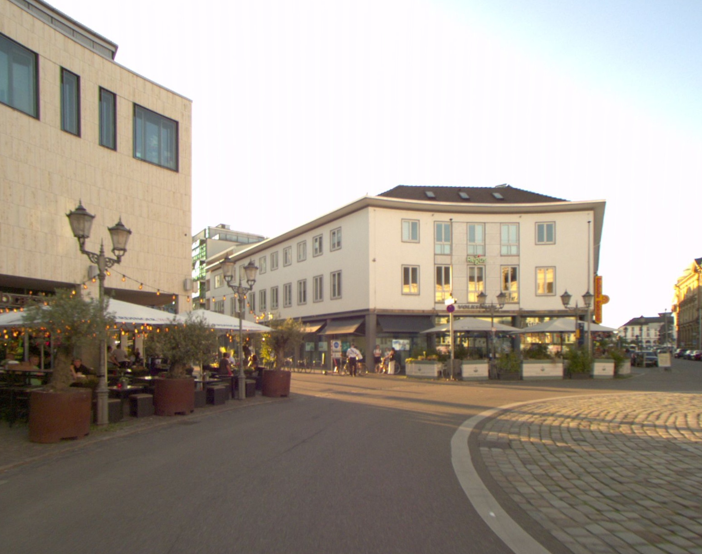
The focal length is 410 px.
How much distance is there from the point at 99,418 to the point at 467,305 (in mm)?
25014

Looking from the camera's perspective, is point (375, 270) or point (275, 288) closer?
point (375, 270)

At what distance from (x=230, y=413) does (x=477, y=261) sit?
74.8 ft

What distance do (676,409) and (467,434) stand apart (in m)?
6.39

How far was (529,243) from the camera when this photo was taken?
98.9 feet

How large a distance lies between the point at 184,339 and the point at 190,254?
11.8 m

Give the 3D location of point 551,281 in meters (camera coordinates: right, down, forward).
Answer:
(16.70, 0.61, 36.47)

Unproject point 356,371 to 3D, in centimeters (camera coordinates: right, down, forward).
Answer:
(28, 544, 2324)

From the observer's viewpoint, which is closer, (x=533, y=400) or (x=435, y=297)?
(x=533, y=400)

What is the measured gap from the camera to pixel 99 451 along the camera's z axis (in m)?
6.78

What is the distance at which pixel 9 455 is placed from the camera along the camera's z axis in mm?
6156

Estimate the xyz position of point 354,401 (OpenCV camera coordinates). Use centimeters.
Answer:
(9, 402, 1290)

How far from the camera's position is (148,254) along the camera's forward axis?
19.0 metres

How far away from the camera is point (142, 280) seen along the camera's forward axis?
18.5m

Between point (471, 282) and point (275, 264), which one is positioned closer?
point (471, 282)

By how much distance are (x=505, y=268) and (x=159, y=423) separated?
1060 inches

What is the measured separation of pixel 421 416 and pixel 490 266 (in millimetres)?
21610

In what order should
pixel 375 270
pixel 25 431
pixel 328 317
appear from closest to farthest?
pixel 25 431 → pixel 375 270 → pixel 328 317

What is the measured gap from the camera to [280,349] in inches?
539

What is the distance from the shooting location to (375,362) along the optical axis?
2676 centimetres

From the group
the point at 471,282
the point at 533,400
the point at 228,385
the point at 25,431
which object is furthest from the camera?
the point at 471,282

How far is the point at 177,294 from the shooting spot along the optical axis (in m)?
19.7

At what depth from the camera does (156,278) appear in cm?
1903
